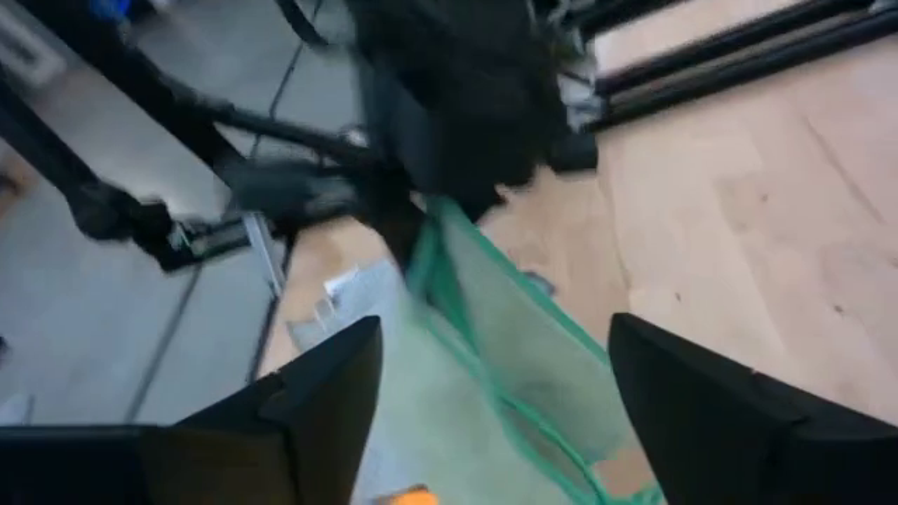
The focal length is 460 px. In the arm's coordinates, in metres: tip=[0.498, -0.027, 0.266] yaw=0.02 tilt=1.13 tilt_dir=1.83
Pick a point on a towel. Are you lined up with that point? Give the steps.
Towel: at (522, 344)
Going straight down, the gripper lands: below the image
Offset right in the image ≈ -0.023 m
Offset up in the image ≈ 0.053 m
Image right, in the arm's axes = (cos(yaw), sin(yaw)) = (cos(0.02), sin(0.02)) = (1.000, 0.020)
Image up, in the arm's axes = (-sin(yaw), cos(yaw)) = (-0.020, 1.000)
Move = offset right · image right + offset up · image up = -0.023 · (1.000, 0.020) + 0.053 · (-0.020, 1.000) = (-0.024, 0.053) m
New position = tip + move = (0.498, -0.027) + (-0.024, 0.053) = (0.474, 0.026) m
Distance to move = √((-0.024)² + 0.053²) = 0.058 m
Lined up (within 0.02 m)? 0.058 ≥ 0.02, so no
